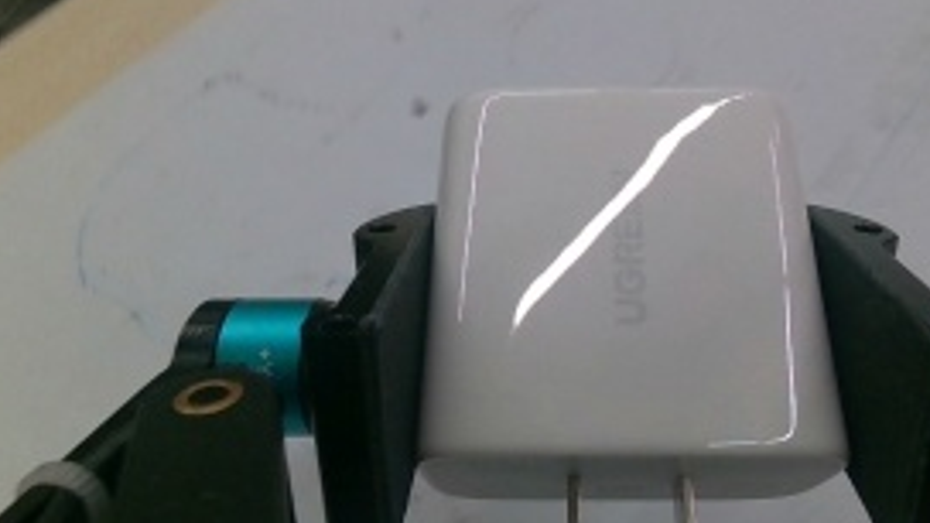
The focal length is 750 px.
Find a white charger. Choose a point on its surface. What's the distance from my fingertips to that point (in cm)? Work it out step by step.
Where the fingertips would meet: at (614, 305), depth ≈ 11.4 cm
White charger: at (627, 357), depth ≈ 8.9 cm
Forward = object depth − fingertip depth = 8.9 − 11.4 = -2.5 cm
Right of the fingertips ≈ 0.0 cm
Down from the fingertips ≈ 0.5 cm
Total distance = √(forward² + right² + down²) = √((-2.5)² + 0.0² + 0.5²) = 2.5 cm
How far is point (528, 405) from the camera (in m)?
0.088
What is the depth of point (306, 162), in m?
0.208
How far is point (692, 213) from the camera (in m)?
0.098
